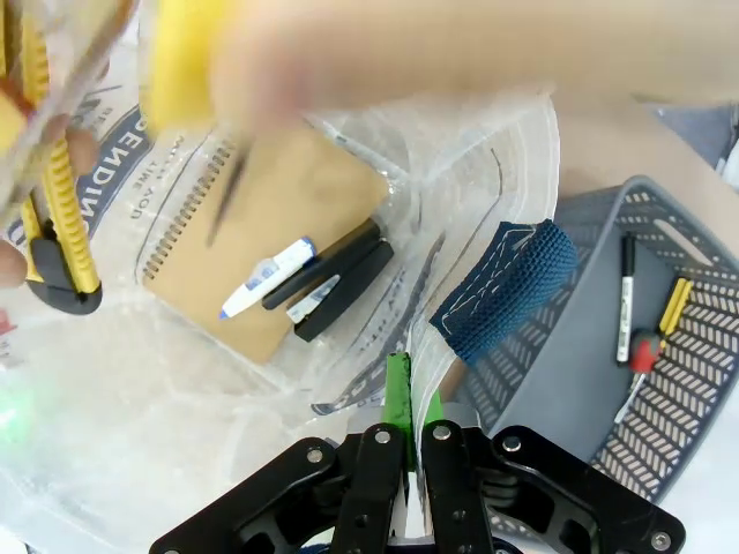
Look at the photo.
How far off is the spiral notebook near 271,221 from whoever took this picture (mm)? 246 mm
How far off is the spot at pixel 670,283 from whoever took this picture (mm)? 366 mm
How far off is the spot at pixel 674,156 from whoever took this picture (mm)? 358 mm
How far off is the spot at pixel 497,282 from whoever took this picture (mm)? 127 mm
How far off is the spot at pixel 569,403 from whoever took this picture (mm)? 387 mm
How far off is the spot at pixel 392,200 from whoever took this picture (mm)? 245 mm
